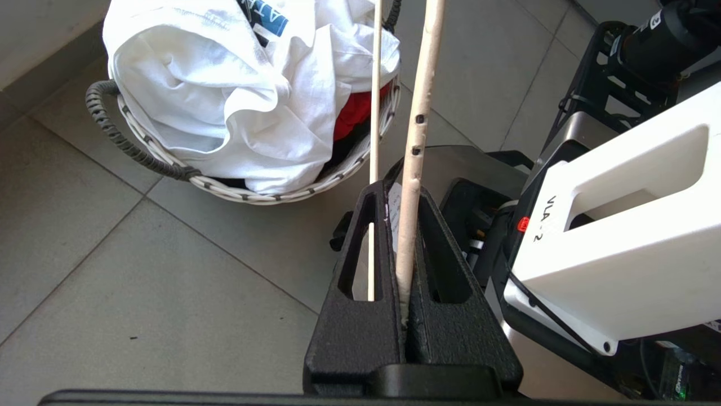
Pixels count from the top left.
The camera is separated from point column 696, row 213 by 0.243 meters.
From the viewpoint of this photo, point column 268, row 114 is 0.397 meters away.
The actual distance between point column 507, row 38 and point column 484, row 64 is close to 0.157 meters.
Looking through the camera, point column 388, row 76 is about 0.475 meters away.
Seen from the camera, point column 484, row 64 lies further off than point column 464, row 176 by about 0.437 meters.
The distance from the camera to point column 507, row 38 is 1.144 meters.
